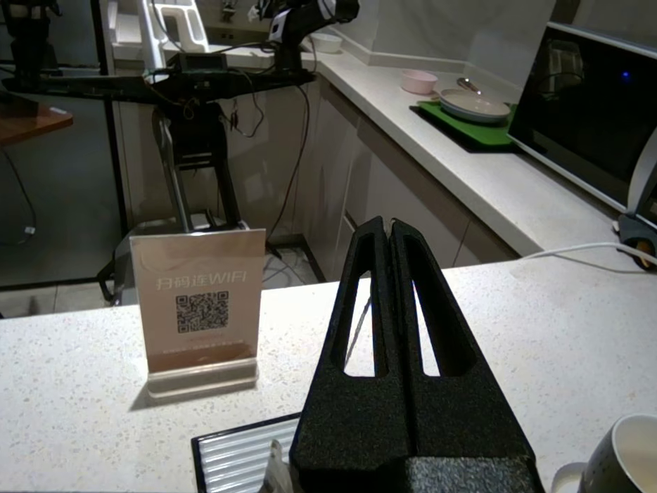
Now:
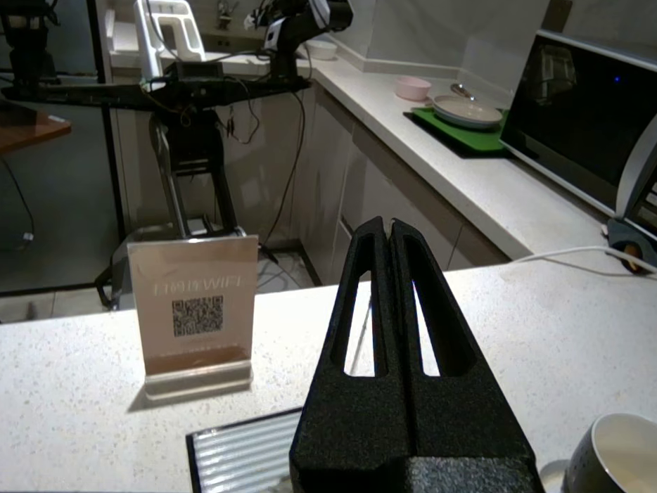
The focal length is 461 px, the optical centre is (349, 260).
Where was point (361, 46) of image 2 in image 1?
[367, 40]
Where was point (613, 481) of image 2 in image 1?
[634, 485]
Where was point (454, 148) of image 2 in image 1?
[461, 142]
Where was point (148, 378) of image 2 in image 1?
[151, 375]
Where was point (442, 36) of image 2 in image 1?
[448, 29]
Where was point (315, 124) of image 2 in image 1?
[319, 118]
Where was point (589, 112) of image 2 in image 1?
[600, 106]
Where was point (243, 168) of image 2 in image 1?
[246, 162]
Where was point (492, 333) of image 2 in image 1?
[503, 331]
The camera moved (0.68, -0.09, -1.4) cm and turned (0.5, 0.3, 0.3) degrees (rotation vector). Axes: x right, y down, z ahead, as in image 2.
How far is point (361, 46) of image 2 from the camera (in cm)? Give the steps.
In image 1: (367, 40)
Lens distortion: small
Without the rotation = (367, 40) rotated by (-0.5, -0.3, -0.3) degrees = (363, 45)
Parallax in x = 363 - 361 = 2 px, too small to triangulate
Depth ≈ 163.7 cm
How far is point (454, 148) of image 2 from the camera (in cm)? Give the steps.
In image 1: (461, 142)
Lens distortion: small
Without the rotation = (461, 142) rotated by (-0.5, -0.3, -0.3) degrees = (458, 146)
Parallax in x = 458 - 454 = 4 px, too small to triangulate
Depth ≈ 111.0 cm
